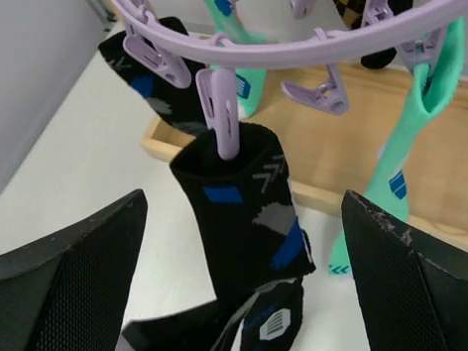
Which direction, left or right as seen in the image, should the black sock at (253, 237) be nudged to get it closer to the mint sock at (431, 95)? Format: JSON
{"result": "right"}
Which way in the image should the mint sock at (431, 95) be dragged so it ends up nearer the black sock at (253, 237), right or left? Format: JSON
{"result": "left"}
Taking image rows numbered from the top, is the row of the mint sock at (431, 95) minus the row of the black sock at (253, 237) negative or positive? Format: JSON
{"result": "negative"}
